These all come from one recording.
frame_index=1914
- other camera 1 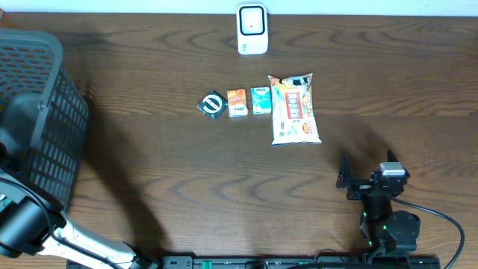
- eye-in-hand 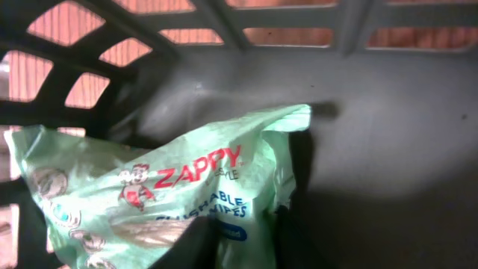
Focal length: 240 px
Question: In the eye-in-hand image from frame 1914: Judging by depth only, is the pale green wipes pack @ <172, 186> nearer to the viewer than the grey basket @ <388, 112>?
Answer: yes

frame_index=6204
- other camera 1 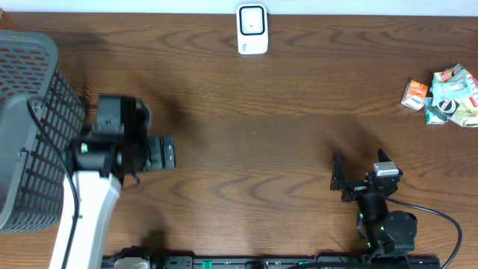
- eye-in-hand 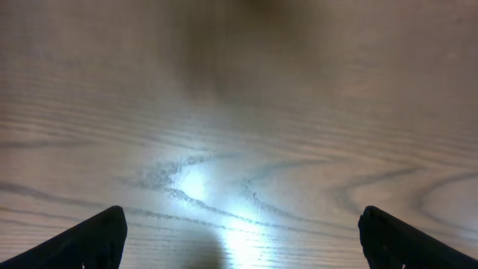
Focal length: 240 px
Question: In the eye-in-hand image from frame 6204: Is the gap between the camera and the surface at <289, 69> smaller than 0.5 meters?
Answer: yes

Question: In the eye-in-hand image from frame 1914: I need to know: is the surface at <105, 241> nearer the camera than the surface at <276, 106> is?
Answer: yes

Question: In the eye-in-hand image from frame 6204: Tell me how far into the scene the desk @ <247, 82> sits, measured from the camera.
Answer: around 0.250 meters

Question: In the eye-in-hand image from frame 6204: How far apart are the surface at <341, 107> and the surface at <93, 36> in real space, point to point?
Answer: around 0.261 meters

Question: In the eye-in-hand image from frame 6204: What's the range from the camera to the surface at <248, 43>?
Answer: around 0.244 meters

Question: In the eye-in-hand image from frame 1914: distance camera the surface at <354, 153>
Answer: around 0.121 meters

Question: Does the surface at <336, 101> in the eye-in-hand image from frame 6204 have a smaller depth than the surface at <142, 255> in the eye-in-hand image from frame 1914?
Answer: no

